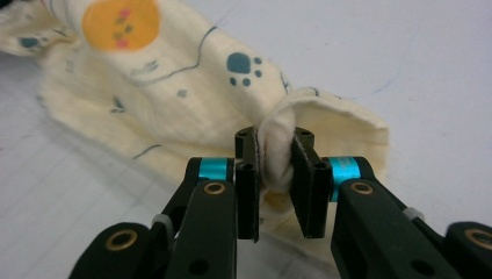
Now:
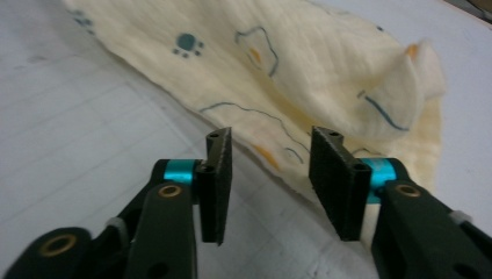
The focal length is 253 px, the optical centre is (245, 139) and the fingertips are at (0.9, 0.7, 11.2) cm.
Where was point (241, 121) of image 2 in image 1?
[173, 162]
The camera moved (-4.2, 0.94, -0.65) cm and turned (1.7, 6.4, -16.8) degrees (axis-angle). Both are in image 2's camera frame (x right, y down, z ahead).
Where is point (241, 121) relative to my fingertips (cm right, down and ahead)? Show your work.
Same point in image 1: (173, 162)
Lens distortion: small
Corrected for the turn = (173, 162) rotated by (-1.7, -6.4, 16.8) degrees = (137, 144)
Shift in x = 137 − 241 = -104 px
Pixels from centre = 137 − 245 = -108 px
Depth = (focal length × move right − pixels from centre × move ahead) ÷ shift = (253 × (-4.2) − (-108) × (-0.65)) ÷ (-104) = (-1062.6 − 70.2) ÷ (-104) = -1132.8 ÷ (-104) = 10.9 cm
Right of the camera = (x − centre x) × depth ÷ focal length = (241 − 245) × 10.9 ÷ 253 = -0.2 cm
Down from the camera = (y − centre y) × depth ÷ focal length = (121 − 139) × 10.9 ÷ 253 = -0.8 cm
Offset = (right, down, depth) − fingertips = (-0.2, -0.8, 10.9) − (0.9, 0.7, 11.2) = (-1.1, -1.5, -0.3) cm
Between the fingers? maybe
